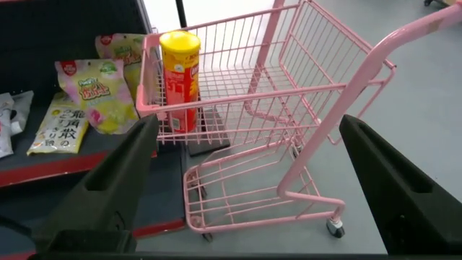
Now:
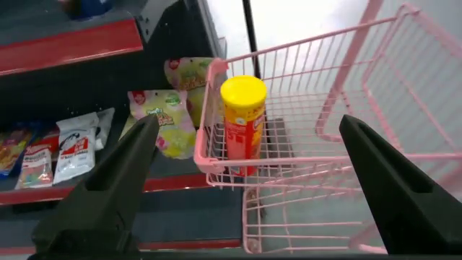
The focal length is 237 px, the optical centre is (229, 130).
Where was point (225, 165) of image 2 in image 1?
[166, 109]
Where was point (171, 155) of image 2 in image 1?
[107, 131]
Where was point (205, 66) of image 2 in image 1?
[140, 41]
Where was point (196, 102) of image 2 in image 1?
[132, 78]
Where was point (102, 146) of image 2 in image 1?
[20, 130]
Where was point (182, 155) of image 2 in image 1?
[120, 129]
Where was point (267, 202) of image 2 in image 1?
[206, 181]
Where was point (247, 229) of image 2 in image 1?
[189, 207]
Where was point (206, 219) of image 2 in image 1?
[146, 204]
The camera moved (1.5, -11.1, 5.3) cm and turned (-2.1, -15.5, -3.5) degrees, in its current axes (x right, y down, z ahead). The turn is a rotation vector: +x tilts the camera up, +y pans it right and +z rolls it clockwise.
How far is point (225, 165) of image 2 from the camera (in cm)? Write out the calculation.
In image 1: (166, 109)
Lens distortion: small
With the camera's turn undone = (166, 109) rotated by (2.1, 15.5, 3.5) degrees = (233, 99)
Shift in y = 99 − 165 = -66 px
Pixels from centre = 99 − 130 = -31 px
Depth = (focal length × move down − pixels from centre × move ahead) ÷ shift = (237 × (-11.1) − (-31) × 5.3) ÷ (-66) = (-2630.7 − (-164.3)) ÷ (-66) = -2466.4 ÷ (-66) = 37.4 cm
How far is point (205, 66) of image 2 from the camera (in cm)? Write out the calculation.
In image 1: (140, 41)
Lens distortion: small
With the camera's turn undone = (140, 41) rotated by (2.1, 15.5, 3.5) degrees = (213, 33)
Shift in y = 33 − 66 = -33 px
Pixels from centre = 33 − 130 = -97 px
Depth = (focal length × move down − pixels from centre × move ahead) ÷ shift = (237 × (-11.1) − (-97) × 5.3) ÷ (-33) = (-2630.7 − (-514.1)) ÷ (-33) = -2116.6 ÷ (-33) = 64.1 cm
